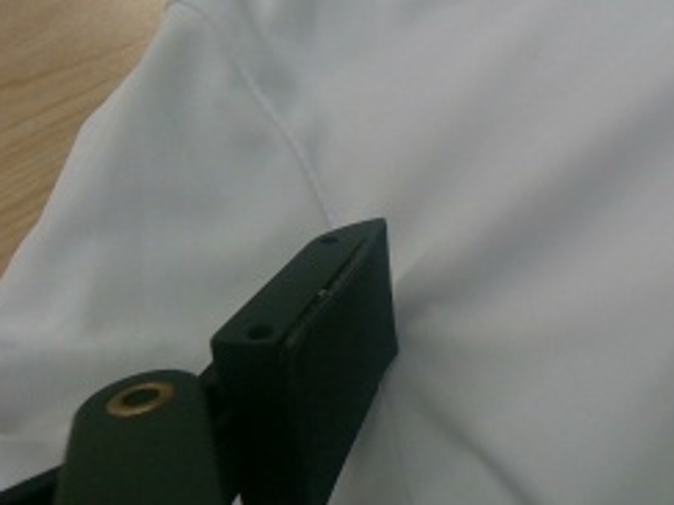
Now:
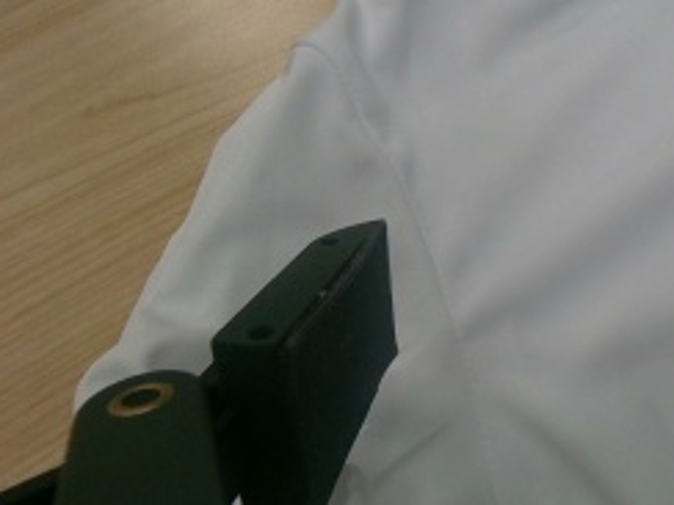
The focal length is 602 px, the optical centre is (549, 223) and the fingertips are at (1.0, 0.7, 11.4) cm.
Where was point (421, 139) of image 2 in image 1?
[330, 109]
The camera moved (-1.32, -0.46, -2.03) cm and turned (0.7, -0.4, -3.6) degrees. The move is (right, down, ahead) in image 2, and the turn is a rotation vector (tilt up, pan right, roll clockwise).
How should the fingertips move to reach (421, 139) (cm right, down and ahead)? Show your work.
In image 1: (330, 109)
Lens distortion: small
Corrected for the turn = (330, 109) rotated by (-0.7, 0.4, 3.6) degrees = (343, 104)
Shift in x = 343 − 421 = -78 px
Pixels from centre = 343 − 549 = -206 px
Depth = (focal length × move right − pixels from centre × move ahead) ÷ shift = (602 × (-1.32) − (-206) × (-2.03)) ÷ (-78) = (-794.64 − 418.18) ÷ (-78) = -1212.82 ÷ (-78) = 15.5 cm
Right of the camera = (x − centre x) × depth ÷ focal length = (421 − 549) × 15.5 ÷ 602 = -3.3 cm
Down from the camera = (y − centre y) × depth ÷ focal length = (139 − 223) × 15.5 ÷ 602 = -2.2 cm
Offset = (right, down, depth) − fingertips = (-3.3, -2.2, 15.5) − (1.0, 0.7, 11.4) = (-4.3, -2.9, 4.1) cm
Would closing now pinch that exact spot? no
